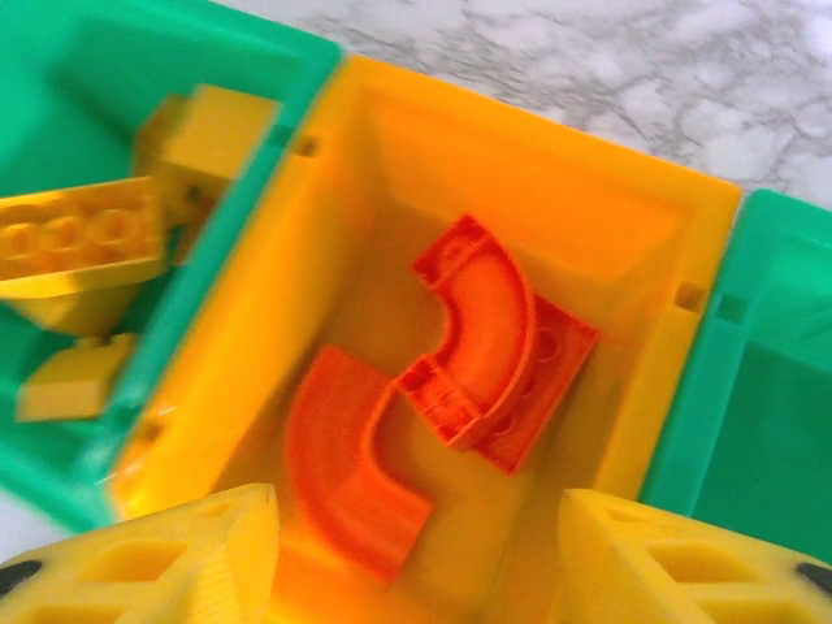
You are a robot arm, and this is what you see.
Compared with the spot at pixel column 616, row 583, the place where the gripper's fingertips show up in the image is higher.
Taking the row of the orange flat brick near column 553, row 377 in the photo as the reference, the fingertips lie below it.
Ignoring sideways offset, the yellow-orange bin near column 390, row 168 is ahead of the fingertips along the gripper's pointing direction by 12.6 centimetres.
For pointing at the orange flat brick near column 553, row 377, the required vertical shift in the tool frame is down.
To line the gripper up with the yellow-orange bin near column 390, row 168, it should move 1.1 centimetres to the left and 4.2 centimetres up.
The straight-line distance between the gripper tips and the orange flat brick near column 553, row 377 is 10.9 centimetres.
